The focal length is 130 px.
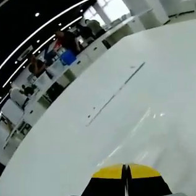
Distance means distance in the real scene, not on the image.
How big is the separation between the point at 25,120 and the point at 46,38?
4.907 meters

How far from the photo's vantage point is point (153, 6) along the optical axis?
125.17 inches

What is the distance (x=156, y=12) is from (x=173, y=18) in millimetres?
783

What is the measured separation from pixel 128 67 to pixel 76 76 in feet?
6.248

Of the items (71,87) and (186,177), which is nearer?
(186,177)

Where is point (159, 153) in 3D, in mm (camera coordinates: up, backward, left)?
(-89, -178, -94)

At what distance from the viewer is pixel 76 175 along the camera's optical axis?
26.6 centimetres

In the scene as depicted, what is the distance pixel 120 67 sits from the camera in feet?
1.829

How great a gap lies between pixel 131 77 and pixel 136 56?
168 mm

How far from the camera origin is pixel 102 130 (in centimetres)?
32.2

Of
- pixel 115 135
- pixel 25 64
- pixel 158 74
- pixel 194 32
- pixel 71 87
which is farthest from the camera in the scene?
pixel 25 64

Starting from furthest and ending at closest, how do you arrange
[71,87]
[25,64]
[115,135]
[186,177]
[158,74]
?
[25,64] > [71,87] > [158,74] > [115,135] > [186,177]

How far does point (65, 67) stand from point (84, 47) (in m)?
1.367

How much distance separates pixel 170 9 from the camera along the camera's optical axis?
11.000 feet

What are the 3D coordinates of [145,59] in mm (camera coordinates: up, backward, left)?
(151, -462, -174)

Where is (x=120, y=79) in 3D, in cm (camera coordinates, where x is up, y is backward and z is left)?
(6.7, -46.6, -7.9)

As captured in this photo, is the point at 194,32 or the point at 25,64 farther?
the point at 25,64

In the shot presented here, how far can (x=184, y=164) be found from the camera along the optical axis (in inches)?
5.37

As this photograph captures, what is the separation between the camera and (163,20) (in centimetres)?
337.7

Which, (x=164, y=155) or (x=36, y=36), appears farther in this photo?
(x=36, y=36)

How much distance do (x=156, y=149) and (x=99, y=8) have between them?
665.2cm

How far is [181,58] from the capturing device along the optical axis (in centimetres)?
31.5

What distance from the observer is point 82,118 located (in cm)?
44.1
